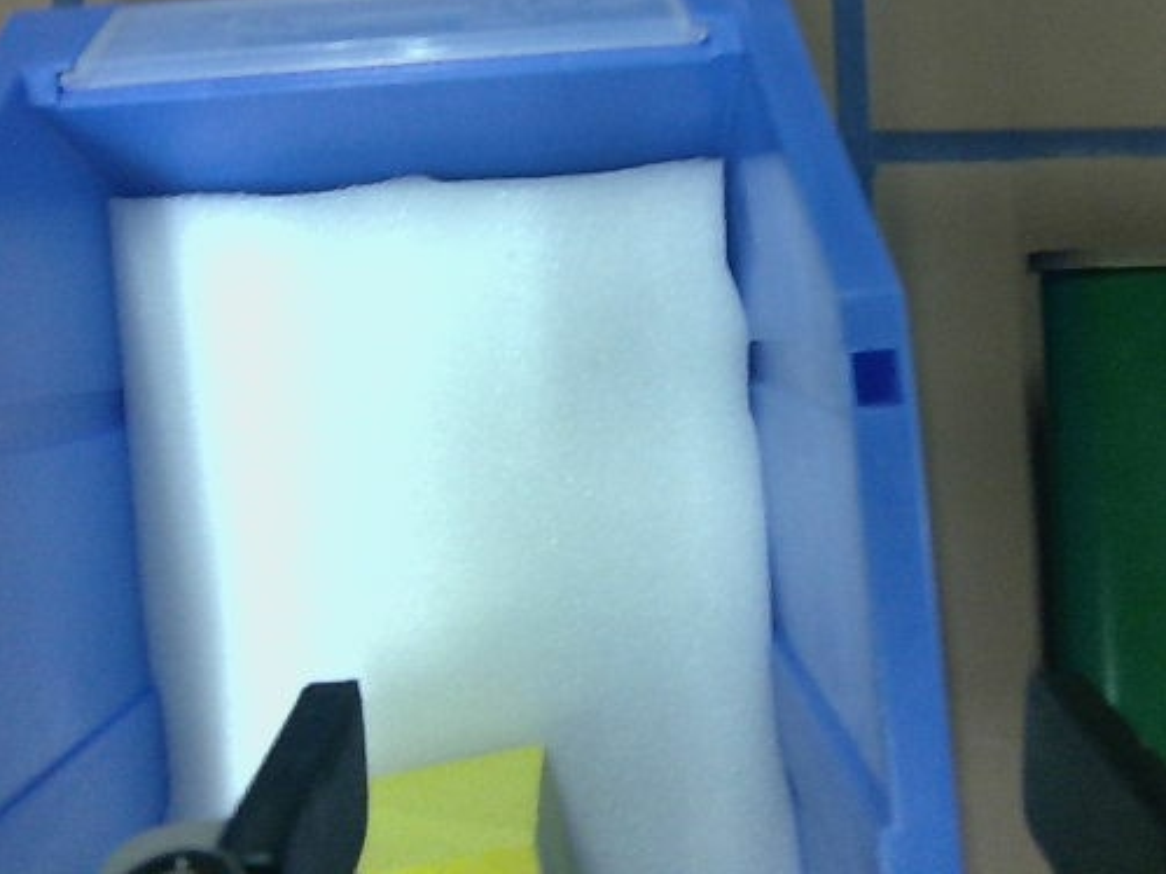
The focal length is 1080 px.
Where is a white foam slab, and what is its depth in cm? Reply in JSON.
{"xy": [442, 435], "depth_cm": 29.0}
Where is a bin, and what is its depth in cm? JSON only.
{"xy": [5, 744], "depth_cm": 23.0}
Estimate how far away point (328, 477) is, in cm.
29.0
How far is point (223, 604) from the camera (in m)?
0.289
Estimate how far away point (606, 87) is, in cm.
27.4
